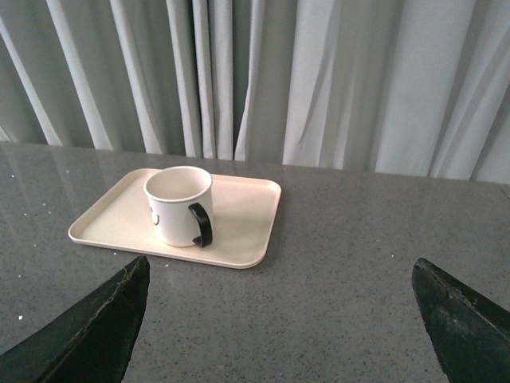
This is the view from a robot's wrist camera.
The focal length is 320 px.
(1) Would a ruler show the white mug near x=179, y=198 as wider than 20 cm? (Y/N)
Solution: N
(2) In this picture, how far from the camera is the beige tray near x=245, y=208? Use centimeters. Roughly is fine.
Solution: 55 cm
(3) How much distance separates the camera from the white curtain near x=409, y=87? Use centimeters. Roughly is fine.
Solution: 53 cm
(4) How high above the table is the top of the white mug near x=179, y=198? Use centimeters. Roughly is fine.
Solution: 9 cm
